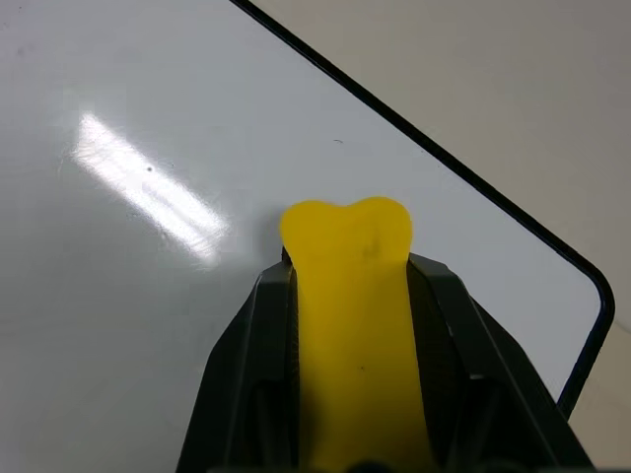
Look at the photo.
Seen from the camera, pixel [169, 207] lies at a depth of 11 cm.
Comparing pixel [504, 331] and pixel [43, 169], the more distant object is pixel [43, 169].
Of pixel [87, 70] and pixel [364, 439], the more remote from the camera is pixel [87, 70].
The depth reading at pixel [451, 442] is 7 cm.
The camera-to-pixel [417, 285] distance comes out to 9 cm.
